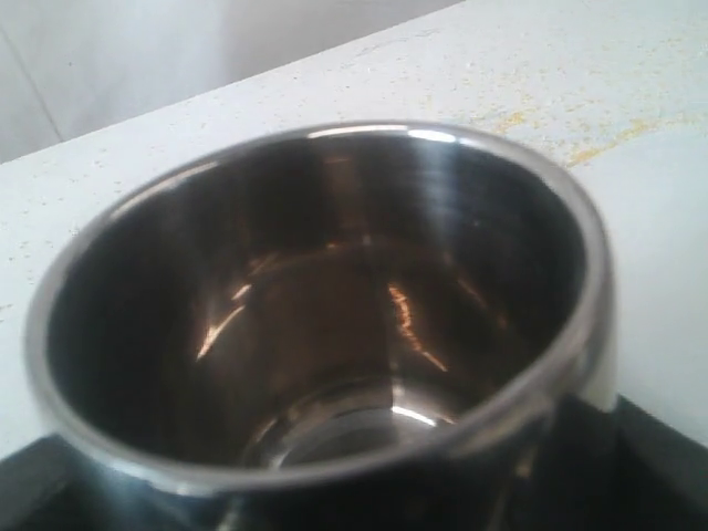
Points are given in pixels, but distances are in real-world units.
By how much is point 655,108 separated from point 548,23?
14.5 centimetres

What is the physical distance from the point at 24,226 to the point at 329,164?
24.9 centimetres

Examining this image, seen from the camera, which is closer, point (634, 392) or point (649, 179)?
point (634, 392)

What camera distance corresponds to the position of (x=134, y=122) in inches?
15.33

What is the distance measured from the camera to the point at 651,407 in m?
0.165

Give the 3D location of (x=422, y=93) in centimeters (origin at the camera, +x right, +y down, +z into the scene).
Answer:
(4.5, -9.5, 35.1)

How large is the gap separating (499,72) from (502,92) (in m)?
0.029

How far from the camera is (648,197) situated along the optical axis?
237mm

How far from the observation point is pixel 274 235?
0.438 feet

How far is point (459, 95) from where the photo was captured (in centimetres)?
33.9

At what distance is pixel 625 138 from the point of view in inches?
10.76

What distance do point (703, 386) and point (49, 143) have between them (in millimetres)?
469

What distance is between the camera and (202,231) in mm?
125

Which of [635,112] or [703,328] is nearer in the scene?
[703,328]

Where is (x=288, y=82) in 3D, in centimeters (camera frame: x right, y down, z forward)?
(-4.7, -11.7, 40.1)

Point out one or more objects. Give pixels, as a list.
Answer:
- cup (333, 333)

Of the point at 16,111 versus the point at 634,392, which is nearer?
the point at 634,392

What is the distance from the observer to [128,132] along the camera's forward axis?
14.92 inches
